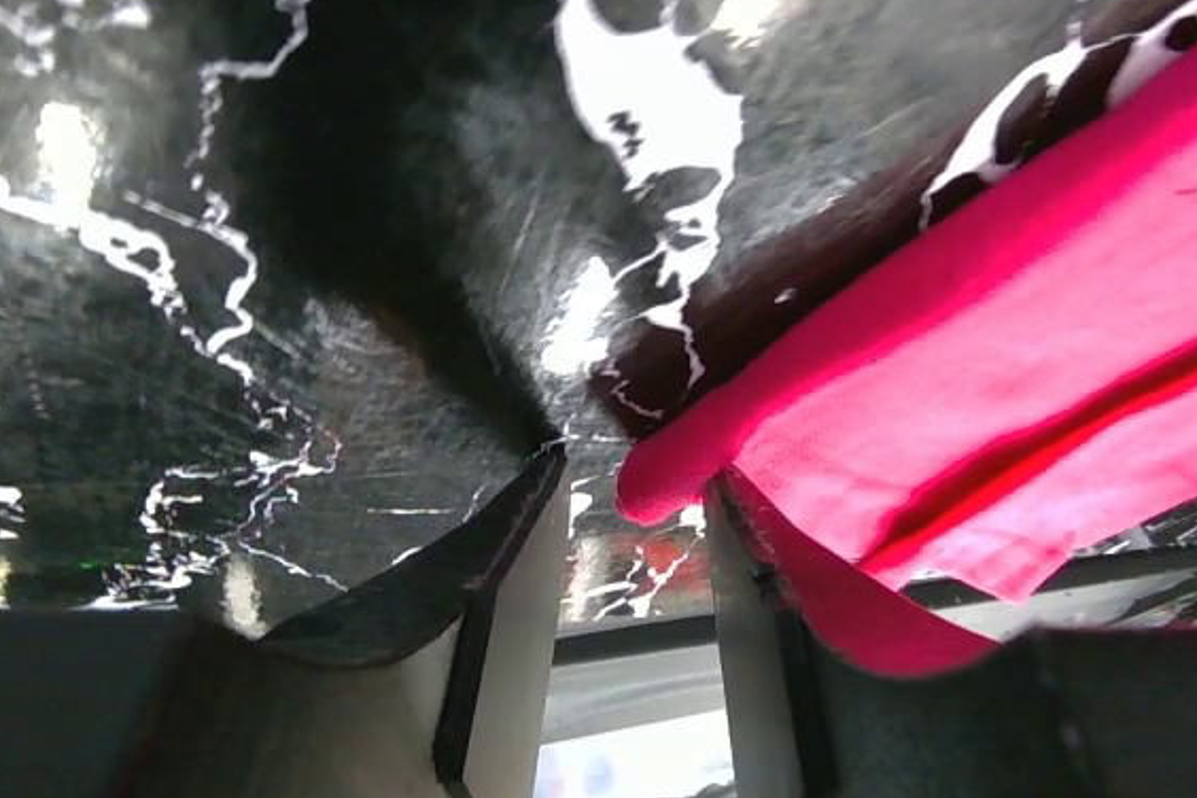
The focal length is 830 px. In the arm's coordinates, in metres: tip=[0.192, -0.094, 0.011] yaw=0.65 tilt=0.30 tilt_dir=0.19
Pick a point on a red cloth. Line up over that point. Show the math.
Red cloth: pixel (1089, 349)
Where the gripper would land: (631, 473)
Error right in the picture ≈ 0.086 m
Error up in the picture ≈ 0.011 m
Picture right, in the arm's axes = (cos(yaw), sin(yaw)) = (cos(0.65), sin(0.65)) = (0.796, 0.605)
Picture up, in the arm's axes = (-sin(yaw), cos(yaw)) = (-0.605, 0.796)
Move = error right * picture right + error up * picture up = 0.086 * (0.796, 0.605) + 0.011 * (-0.605, 0.796) = (0.062, 0.061) m
Goal = tip + move = (0.192, -0.094) + (0.062, 0.061) = (0.254, -0.033) m
Distance to move = sqrt(0.062^2 + 0.061^2) = 0.087 m
Lined up to begin with (within 0.02 m)? 0.087 >= 0.02, so no
